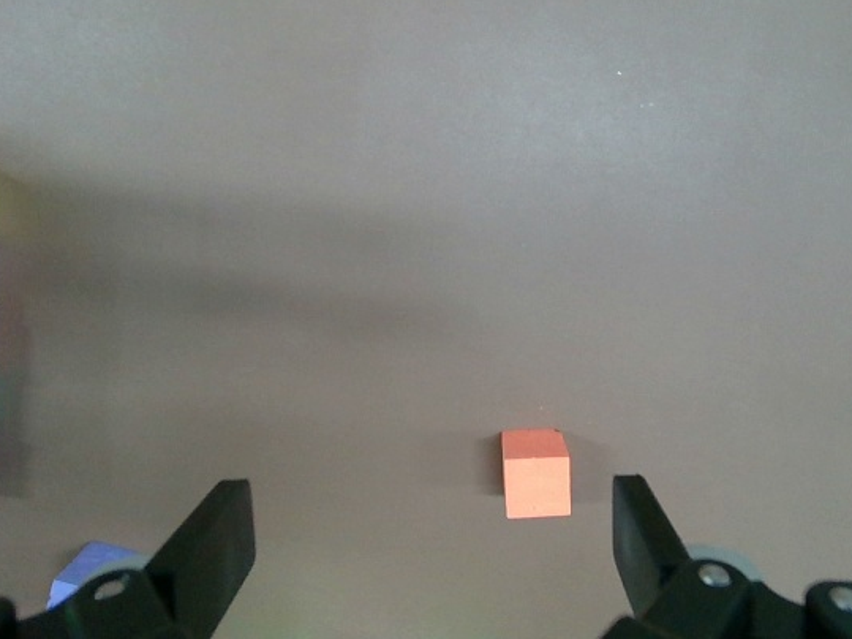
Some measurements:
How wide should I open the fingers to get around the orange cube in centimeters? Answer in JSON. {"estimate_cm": 6.2}
